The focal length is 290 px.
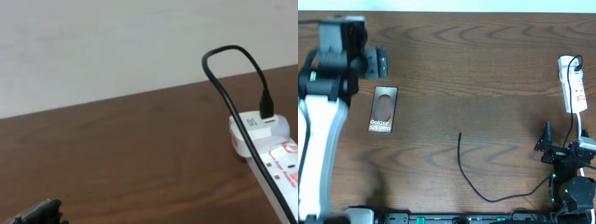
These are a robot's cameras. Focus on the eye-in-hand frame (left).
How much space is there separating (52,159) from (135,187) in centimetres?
16.4

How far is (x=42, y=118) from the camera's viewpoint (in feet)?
2.00

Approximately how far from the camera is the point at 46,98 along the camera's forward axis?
0.63 metres

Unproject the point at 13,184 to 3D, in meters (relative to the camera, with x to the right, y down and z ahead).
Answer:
(-0.185, 0.100, 0.435)

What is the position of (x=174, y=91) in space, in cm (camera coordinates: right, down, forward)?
(5.4, -4.1, 60.2)

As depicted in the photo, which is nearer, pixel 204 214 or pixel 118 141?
pixel 204 214

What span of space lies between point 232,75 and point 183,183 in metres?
0.34

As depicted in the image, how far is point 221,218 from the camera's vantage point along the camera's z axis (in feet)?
0.97

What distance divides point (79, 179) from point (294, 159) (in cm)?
28.0

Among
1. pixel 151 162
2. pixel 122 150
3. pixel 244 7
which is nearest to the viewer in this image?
pixel 151 162

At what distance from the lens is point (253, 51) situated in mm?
596

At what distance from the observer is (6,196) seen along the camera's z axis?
413 mm

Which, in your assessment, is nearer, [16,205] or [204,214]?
[204,214]

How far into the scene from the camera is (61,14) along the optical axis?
561mm

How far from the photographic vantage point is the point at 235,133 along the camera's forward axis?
0.34 m

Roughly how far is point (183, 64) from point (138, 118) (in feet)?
0.53

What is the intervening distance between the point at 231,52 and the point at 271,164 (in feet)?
1.12

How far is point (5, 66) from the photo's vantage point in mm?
601

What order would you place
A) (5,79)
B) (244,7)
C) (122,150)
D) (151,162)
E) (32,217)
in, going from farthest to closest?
(5,79) > (244,7) > (122,150) > (151,162) > (32,217)

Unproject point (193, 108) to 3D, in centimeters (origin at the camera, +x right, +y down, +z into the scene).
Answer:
(8.3, -0.7, 52.4)

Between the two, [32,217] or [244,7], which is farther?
[244,7]

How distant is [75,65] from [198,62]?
0.804ft

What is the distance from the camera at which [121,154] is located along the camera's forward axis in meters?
0.44
